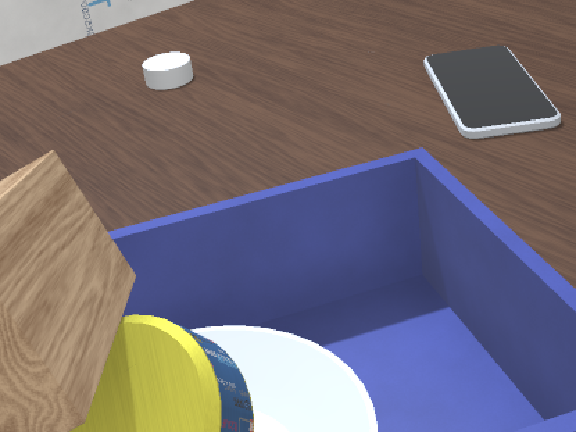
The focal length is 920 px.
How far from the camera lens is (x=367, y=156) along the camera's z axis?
63.0 centimetres

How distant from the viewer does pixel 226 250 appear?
1.491ft

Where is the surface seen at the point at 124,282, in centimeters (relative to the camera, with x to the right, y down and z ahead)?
(-6.9, 2.8, 38.8)

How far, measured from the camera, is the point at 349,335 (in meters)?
0.464

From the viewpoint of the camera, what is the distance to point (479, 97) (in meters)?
0.667

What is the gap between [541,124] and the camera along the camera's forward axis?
628 mm

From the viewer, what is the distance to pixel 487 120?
0.635 meters

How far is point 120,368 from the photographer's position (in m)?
0.354

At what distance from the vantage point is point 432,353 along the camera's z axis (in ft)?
1.461

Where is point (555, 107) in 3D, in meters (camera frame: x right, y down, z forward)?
(0.192, -0.077, 0.657)

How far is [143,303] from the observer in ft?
1.488
